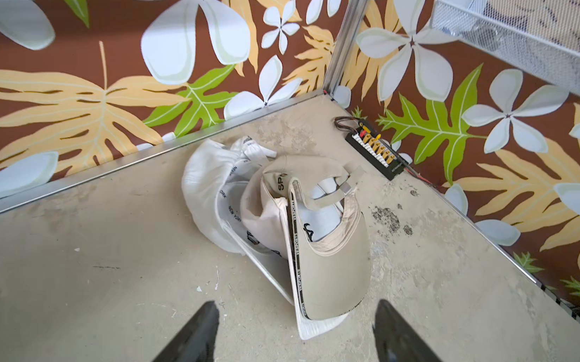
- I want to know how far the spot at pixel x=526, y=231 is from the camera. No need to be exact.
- 47 cm, roughly.
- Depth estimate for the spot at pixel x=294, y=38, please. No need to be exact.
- About 51 cm from the camera.
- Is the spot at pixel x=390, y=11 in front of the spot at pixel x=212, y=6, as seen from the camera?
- no
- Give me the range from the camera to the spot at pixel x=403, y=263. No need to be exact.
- 40 cm.
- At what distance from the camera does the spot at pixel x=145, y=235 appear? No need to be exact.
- Its depth is about 34 cm.
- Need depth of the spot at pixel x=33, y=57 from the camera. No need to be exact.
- Roughly 28 cm.
